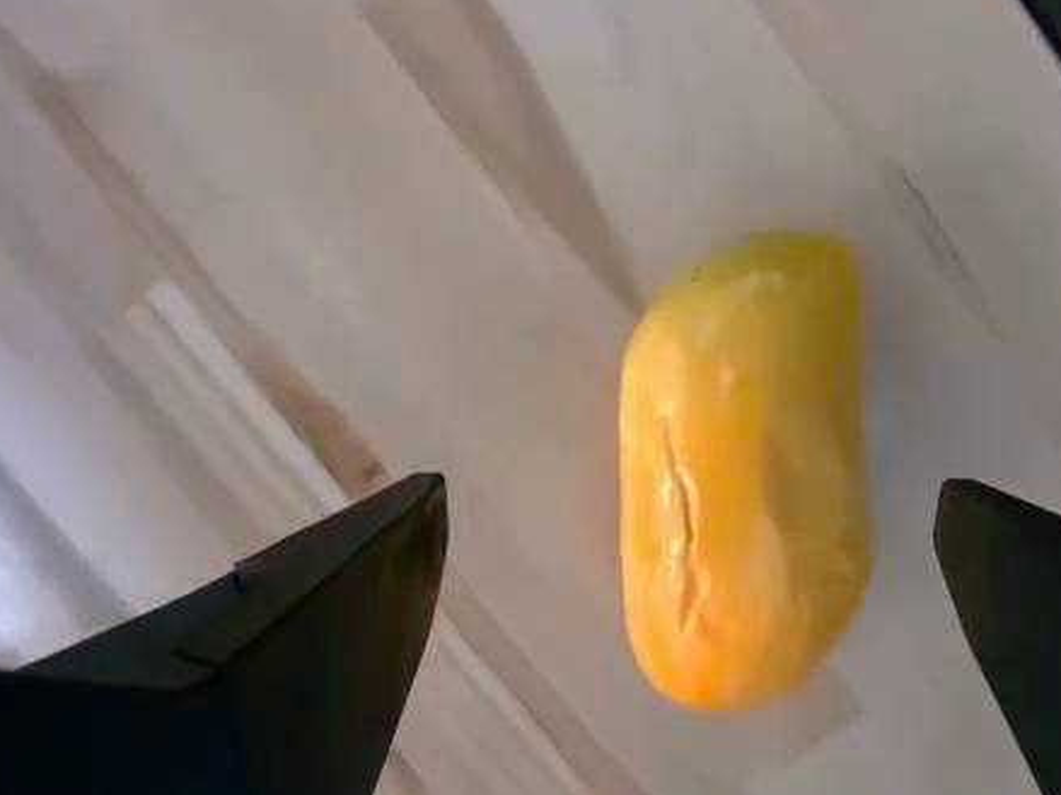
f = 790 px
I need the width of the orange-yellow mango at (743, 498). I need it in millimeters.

About 54 millimeters.

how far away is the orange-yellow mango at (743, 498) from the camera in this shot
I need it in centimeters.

Depth: 16.4 centimeters.

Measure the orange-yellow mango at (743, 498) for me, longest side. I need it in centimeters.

About 10.7 centimeters, I think.

